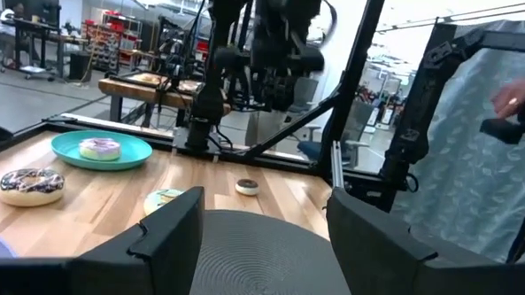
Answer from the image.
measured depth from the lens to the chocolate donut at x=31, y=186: 40 centimeters
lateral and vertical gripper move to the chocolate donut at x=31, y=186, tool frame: 31 centimeters to the left, 13 centimeters down
